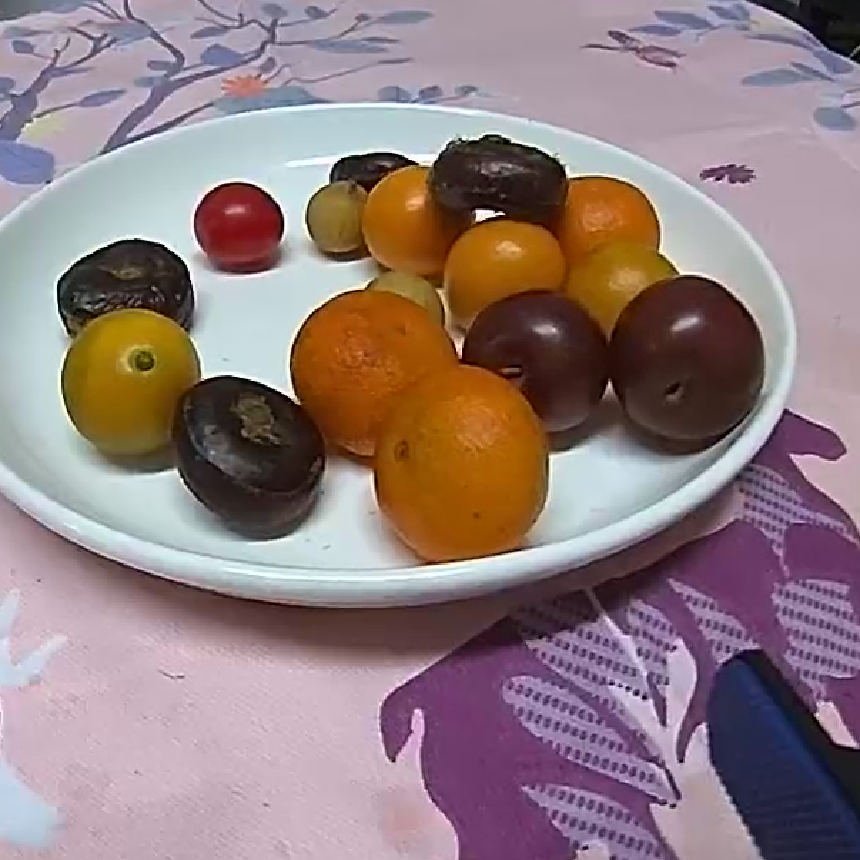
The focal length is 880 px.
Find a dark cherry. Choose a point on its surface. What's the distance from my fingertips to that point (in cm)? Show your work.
Where the fingertips would meet: at (348, 648), depth ~ 13.1 cm
Dark cherry: at (541, 340), depth ~ 21.3 cm
Forward = object depth - fingertip depth = 21.3 - 13.1 = 8.2 cm
Right of the fingertips ~ 4.7 cm
Down from the fingertips ~ -5.5 cm
Total distance = sqrt(forward**2 + right**2 + down**2) = sqrt(8.2**2 + 4.7**2 + (-5.5)**2) = 10.9 cm
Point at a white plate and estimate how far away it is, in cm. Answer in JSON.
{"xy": [2, 340], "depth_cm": 25.1}
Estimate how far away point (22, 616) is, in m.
0.197
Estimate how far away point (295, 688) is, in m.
0.182
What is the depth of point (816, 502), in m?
0.217
